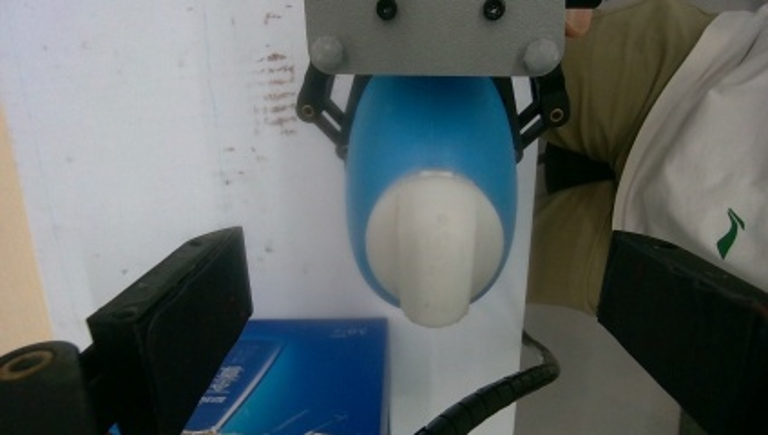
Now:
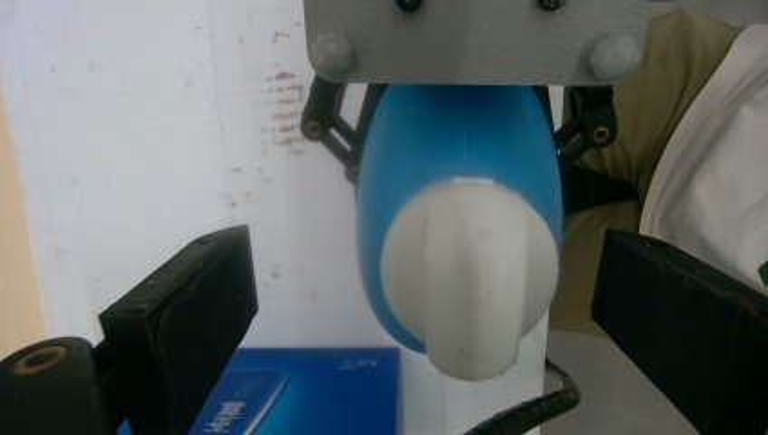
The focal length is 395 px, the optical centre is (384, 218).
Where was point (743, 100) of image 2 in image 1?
[711, 85]
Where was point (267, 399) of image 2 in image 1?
[263, 364]
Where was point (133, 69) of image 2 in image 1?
[125, 49]
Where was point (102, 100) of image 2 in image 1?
[95, 79]
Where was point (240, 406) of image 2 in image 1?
[238, 370]
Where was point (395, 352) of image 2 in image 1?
[383, 321]
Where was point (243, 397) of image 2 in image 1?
[240, 362]
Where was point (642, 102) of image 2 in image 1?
[619, 85]
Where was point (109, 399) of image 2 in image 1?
on the gripper
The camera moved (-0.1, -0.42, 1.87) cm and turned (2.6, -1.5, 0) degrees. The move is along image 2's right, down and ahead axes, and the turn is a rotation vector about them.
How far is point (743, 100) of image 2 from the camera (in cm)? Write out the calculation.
In image 1: (711, 85)
Lens distortion: small
With the camera's turn undone = (711, 85) rotated by (-2.6, 1.5, 0) degrees = (724, 102)
Shift in x = 724 - 743 = -19 px
Pixels from centre = 724 - 384 = 340 px
Depth = (focal length · move right - pixels from centre · move ahead) / shift = (395 · (-0.1) - 340 · 1.87) / (-19) = (-39.5 - 635.8) / (-19) = -675.3 / (-19) = 35.5 cm
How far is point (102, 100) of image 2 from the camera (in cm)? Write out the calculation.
In image 1: (95, 79)
Lens distortion: small
With the camera's turn undone = (95, 79) rotated by (-2.6, 1.5, 0) degrees = (115, 101)
Shift in x = 115 - 102 = 13 px
Pixels from centre = 115 - 384 = -269 px
Depth = (focal length · move right - pixels from centre · move ahead) / shift = (395 · (-0.1) - (-269) · 1.87) / 13 = (-39.5 - (-503.03)) / 13 = 463.53 / 13 = 35.7 cm
